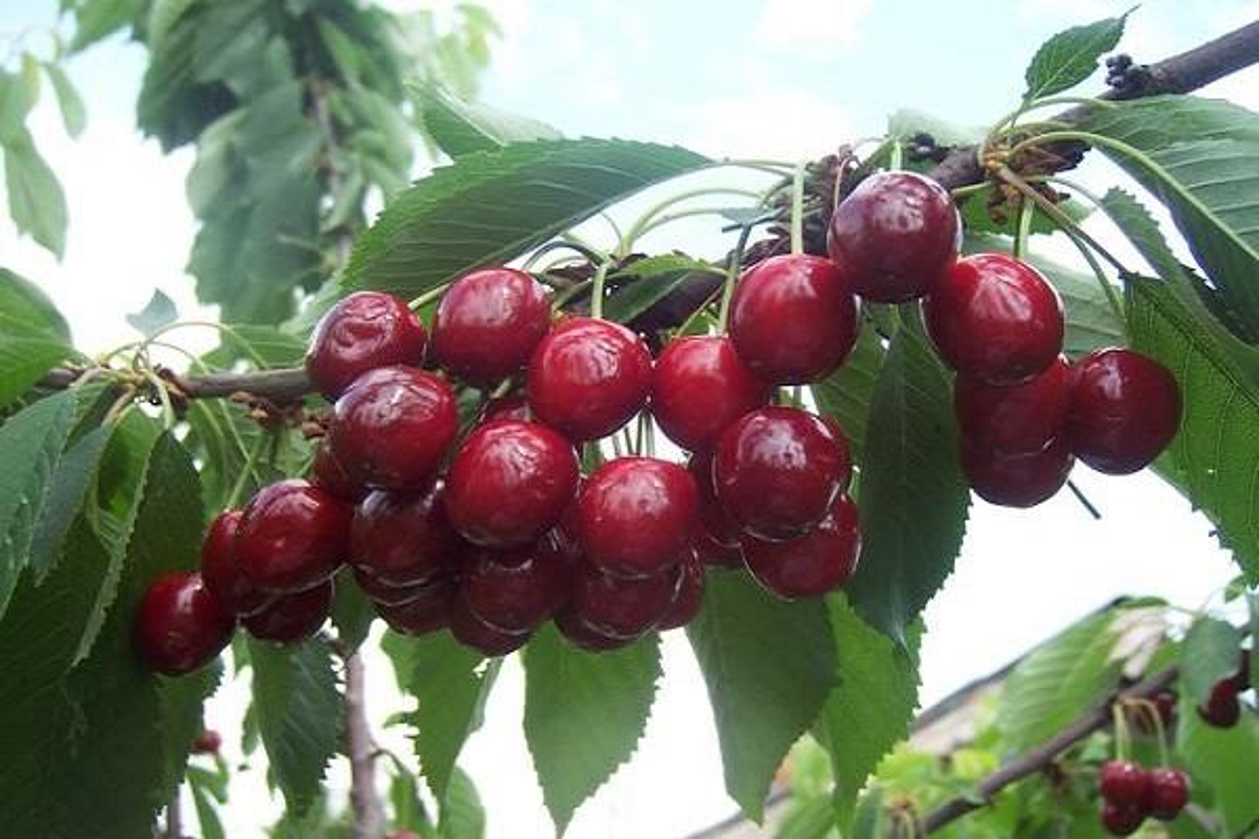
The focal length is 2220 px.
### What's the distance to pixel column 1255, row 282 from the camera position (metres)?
~0.414 meters

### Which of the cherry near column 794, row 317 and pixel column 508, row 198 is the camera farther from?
Pixel column 508, row 198

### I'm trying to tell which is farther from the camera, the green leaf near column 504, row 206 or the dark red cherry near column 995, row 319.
The green leaf

